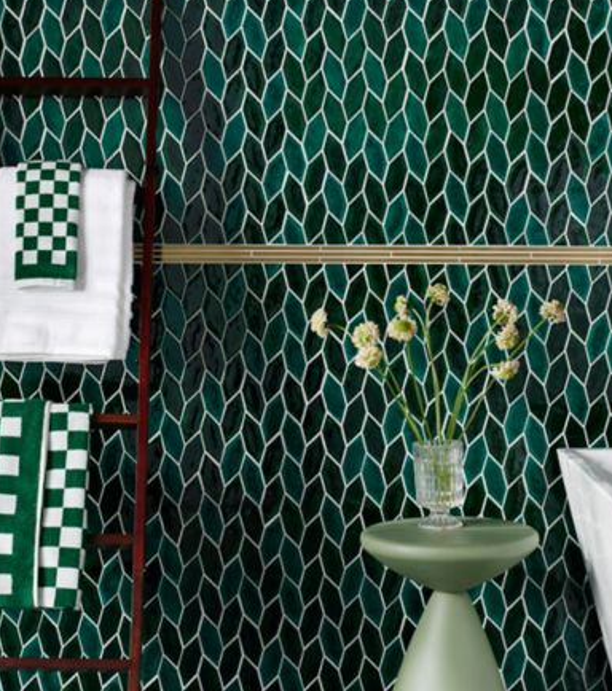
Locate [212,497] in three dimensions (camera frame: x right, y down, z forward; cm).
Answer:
(-28, 46, 349)

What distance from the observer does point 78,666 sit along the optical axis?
3.03 metres

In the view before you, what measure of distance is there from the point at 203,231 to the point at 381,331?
62 centimetres

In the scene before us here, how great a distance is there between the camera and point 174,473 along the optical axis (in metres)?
3.48

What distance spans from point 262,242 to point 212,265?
0.54 feet

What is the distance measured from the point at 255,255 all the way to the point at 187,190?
287mm

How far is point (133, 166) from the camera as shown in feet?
11.6

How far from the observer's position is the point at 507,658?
347 centimetres

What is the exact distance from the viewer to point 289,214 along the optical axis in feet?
11.6

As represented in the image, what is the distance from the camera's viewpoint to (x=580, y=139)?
3.56 meters

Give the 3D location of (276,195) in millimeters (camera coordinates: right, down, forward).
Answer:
(-89, -453, 3536)

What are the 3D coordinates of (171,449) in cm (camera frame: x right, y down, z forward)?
(-40, 31, 349)

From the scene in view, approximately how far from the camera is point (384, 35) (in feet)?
11.7

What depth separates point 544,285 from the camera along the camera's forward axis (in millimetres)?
3532

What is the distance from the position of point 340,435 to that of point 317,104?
1003mm

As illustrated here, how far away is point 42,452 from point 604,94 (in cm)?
197

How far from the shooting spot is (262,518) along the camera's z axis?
3.49 meters

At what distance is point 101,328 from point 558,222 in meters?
1.40
